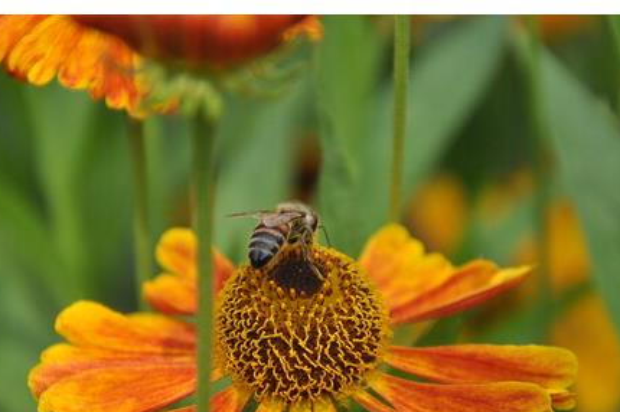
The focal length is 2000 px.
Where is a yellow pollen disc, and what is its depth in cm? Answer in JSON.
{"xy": [300, 327], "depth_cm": 25.7}
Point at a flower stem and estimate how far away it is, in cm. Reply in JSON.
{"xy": [201, 326], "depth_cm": 22.2}
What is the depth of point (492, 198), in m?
0.33
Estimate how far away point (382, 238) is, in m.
0.28
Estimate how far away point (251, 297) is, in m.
0.26
